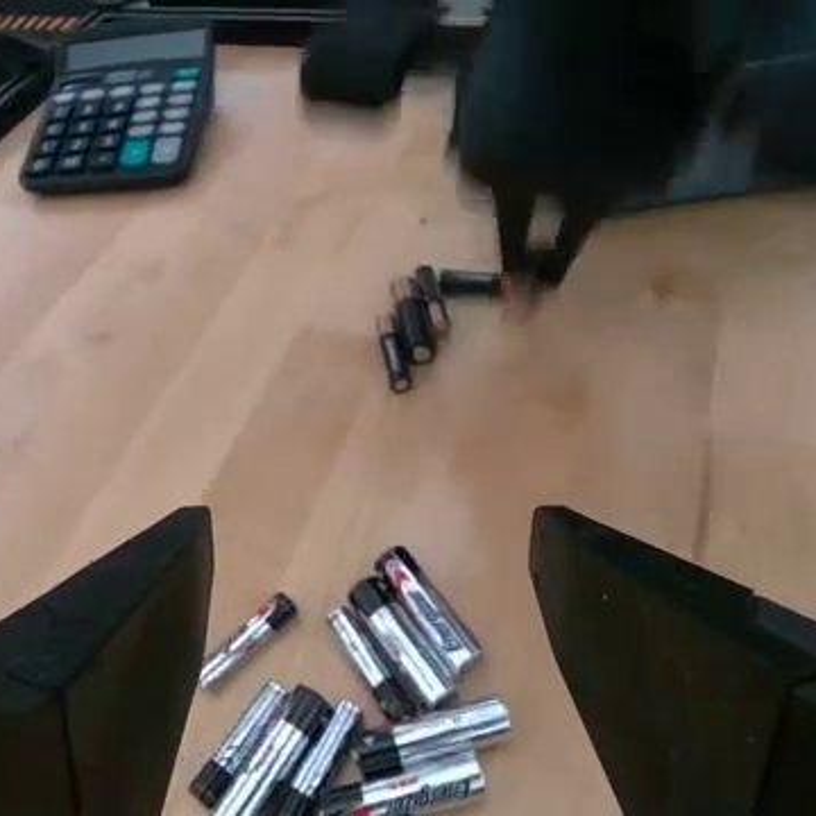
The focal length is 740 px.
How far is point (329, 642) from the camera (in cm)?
26.5
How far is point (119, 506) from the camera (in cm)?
31.7
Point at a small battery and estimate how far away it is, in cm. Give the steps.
Location: (425, 601)
Edge pixels: (386, 554), (472, 665)
Size in pixels = sqrt((472 - 386)^2 + (665 - 554)^2) = 140 px
Actual size ≈ 4.8 cm
Depth = focal length * actual size / size in pixels = 740 * 4.8 / 140 = 25.4 cm
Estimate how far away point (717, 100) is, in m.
0.222
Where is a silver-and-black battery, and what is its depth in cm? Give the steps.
Location: (413, 744)
Edge pixels: (356, 760), (508, 716)
Size in pixels = sqrt((508 - 356)^2 + (760 - 716)^2) = 158 px
Actual size ≈ 5.0 cm
Depth = focal length * actual size / size in pixels = 740 * 5.0 / 158 = 23.4 cm
